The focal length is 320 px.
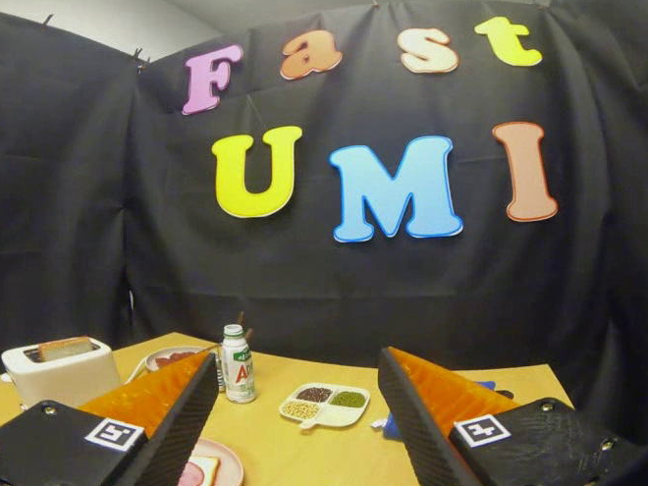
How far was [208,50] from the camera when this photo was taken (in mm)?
421

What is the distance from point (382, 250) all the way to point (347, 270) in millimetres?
45

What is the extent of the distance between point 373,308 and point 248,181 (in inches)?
8.95

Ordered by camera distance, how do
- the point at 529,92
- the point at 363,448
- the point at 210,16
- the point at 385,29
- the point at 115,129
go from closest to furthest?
the point at 363,448, the point at 529,92, the point at 385,29, the point at 115,129, the point at 210,16

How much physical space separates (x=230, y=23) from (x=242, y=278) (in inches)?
35.37

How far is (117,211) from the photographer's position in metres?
0.44

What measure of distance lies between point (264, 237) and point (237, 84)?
0.26 m

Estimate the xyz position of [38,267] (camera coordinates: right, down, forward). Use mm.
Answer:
(-395, 46, 316)

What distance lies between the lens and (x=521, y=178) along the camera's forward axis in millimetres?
275

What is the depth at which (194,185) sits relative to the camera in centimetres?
41.0

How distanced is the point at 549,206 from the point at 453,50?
232 mm

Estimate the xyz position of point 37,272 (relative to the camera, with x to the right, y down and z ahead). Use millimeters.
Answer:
(-394, 54, 313)

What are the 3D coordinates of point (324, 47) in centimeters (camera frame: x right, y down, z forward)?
(0.6, -29.6, 35.3)

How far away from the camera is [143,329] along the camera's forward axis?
443mm

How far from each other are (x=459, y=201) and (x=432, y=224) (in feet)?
0.13

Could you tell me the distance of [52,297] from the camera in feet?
1.08

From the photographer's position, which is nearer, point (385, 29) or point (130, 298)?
point (385, 29)

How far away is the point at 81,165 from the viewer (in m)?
0.39

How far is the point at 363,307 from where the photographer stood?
1.087ft

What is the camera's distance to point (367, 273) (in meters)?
0.33

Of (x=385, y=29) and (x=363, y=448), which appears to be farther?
(x=385, y=29)

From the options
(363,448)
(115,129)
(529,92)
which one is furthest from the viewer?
(115,129)
